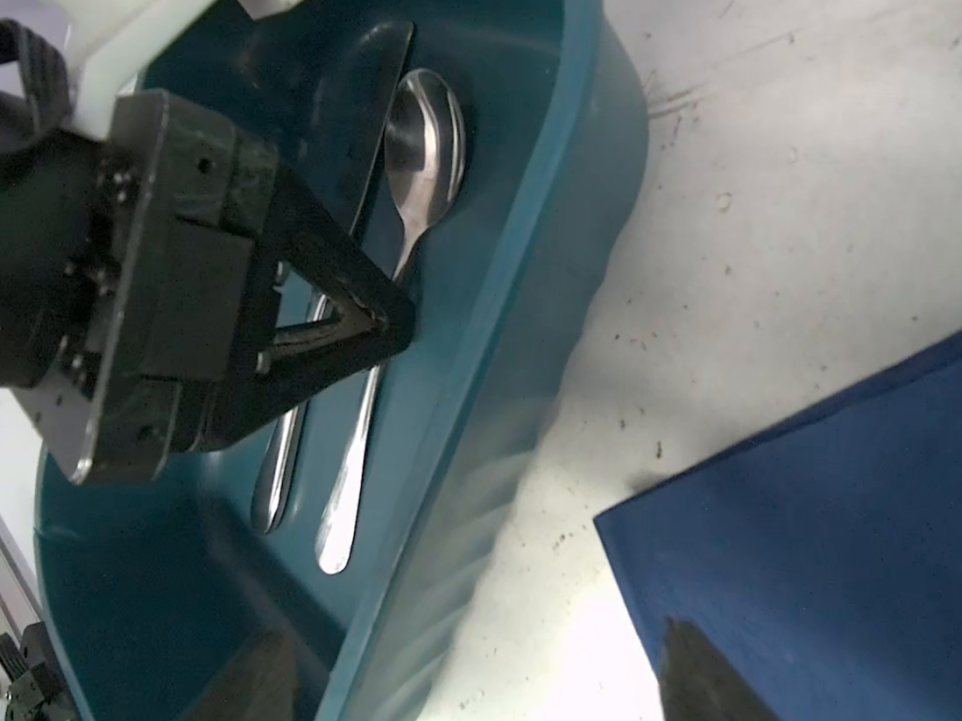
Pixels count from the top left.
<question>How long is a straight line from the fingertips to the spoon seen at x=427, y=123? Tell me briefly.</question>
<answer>The spoon seen at x=427, y=123 sits 0.144 m from the gripper's fingertips.</answer>
